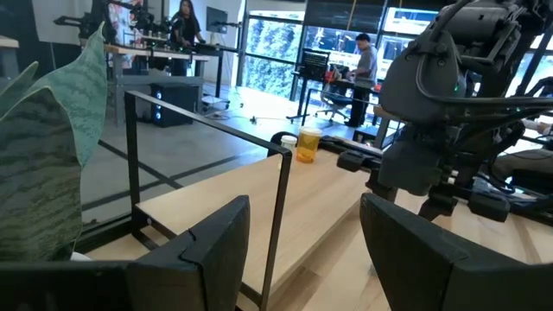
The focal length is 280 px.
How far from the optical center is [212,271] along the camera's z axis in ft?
0.21

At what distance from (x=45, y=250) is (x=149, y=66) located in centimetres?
344.8

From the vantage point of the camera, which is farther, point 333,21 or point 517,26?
point 333,21

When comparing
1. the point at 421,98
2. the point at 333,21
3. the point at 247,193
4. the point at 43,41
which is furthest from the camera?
the point at 333,21

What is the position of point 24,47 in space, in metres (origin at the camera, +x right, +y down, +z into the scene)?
(-2.710, -1.183, 2.953)

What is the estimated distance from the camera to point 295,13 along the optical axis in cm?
405.5

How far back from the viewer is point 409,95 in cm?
24.5

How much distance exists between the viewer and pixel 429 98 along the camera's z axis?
23.4cm

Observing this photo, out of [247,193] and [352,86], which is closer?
[247,193]

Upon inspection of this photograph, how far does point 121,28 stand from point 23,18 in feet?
3.06

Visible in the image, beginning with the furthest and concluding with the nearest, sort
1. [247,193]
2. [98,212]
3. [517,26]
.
[98,212], [247,193], [517,26]

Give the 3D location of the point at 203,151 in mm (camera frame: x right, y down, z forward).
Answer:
(-775, -67, 2874)

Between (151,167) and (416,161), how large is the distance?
7.949ft

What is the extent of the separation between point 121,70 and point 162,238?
10.524 feet

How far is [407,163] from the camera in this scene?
264mm

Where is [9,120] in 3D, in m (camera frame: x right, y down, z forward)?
(-0.083, -0.012, 0.085)

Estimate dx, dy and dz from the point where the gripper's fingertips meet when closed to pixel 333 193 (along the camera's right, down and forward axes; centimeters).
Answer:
(7.9, 3.9, 34.6)

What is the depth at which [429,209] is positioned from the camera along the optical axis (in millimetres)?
303

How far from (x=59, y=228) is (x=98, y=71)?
103mm

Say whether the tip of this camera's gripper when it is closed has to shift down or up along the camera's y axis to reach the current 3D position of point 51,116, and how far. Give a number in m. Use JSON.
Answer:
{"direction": "up", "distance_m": 0.032}

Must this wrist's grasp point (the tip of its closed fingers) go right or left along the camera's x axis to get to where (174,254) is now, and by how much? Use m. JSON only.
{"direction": "left", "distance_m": 0.033}

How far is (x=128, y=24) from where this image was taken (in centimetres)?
302.4

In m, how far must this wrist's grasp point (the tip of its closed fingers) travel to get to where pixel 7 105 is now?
0.13

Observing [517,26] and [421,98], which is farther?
[517,26]

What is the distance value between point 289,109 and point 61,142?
13.772 feet

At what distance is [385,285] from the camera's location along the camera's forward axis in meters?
0.09

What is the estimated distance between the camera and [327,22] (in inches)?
154.47
